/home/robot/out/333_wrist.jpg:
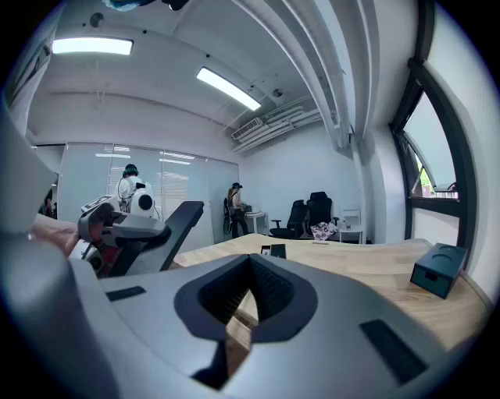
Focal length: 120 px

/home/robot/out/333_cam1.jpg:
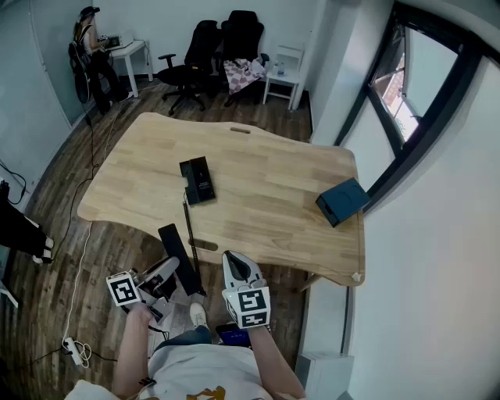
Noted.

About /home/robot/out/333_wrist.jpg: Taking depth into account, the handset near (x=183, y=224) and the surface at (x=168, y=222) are 0.03 m apart.
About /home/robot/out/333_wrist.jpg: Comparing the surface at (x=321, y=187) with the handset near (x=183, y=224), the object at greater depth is the surface at (x=321, y=187).
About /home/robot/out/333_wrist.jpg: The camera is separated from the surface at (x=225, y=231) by 2.96 m.
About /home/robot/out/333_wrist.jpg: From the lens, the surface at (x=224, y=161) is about 3.53 m away.
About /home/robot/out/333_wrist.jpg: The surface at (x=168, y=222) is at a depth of 0.17 m.
